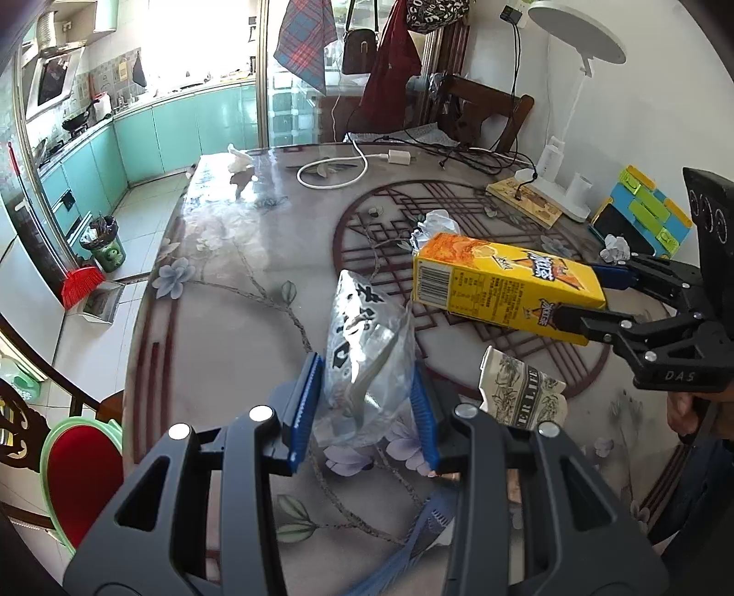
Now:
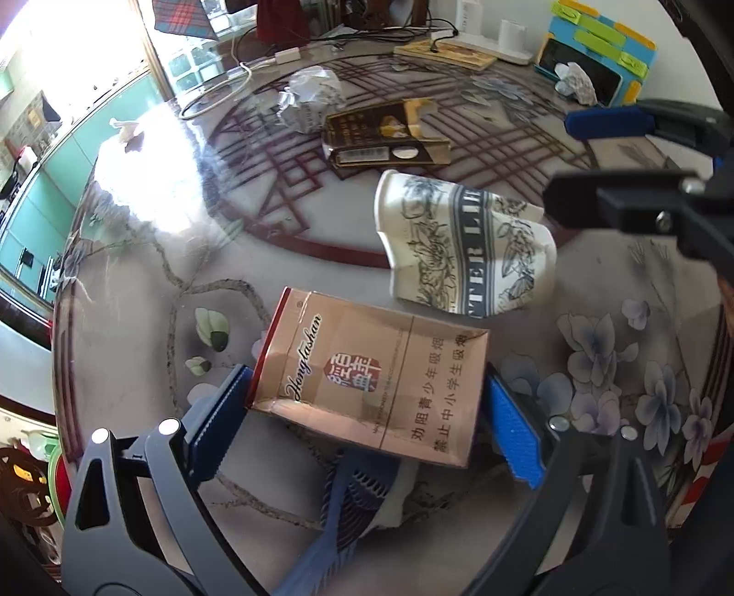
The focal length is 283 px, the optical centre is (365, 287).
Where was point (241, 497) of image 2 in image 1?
[353, 521]
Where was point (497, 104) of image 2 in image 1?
hidden
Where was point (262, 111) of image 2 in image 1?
[383, 221]
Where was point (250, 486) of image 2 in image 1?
[363, 515]
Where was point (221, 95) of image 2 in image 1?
[339, 176]
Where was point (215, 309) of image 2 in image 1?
hidden
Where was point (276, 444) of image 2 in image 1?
[390, 490]
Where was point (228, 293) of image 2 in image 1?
hidden
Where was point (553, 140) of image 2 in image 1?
hidden
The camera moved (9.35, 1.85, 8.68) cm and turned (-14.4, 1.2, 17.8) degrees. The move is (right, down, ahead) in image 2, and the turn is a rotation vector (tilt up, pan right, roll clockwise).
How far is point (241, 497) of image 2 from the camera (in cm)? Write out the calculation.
In image 1: (353, 521)
Lens distortion: too large to triangulate
Estimated depth ≈ 9.9 cm
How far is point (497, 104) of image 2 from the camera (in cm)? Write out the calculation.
In image 1: hidden, so can't triangulate
Estimated depth ≈ 24.9 cm
